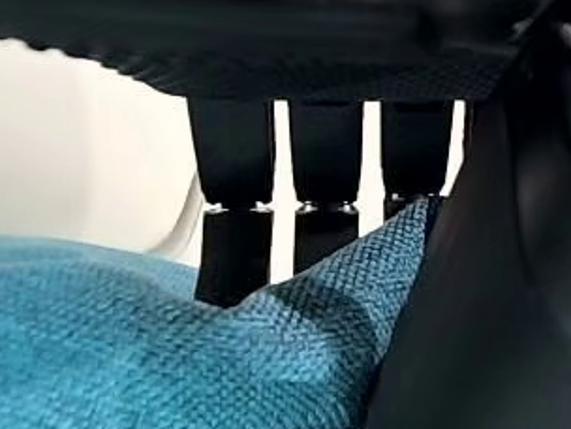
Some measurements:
estimated depth of the spot at pixel (509, 10) (cm): 5.8
estimated depth of the spot at pixel (442, 40) (cm): 6.6
estimated depth of the spot at pixel (461, 87) (cm): 8.1
estimated depth of the spot at pixel (201, 125) (cm): 11.5
estimated depth of the spot at pixel (541, 226) (cm): 6.3
estimated depth of the spot at pixel (500, 239) (cm): 6.9
spatial distance the spot at pixel (541, 226) to the spot at pixel (500, 239) (cm): 0.7
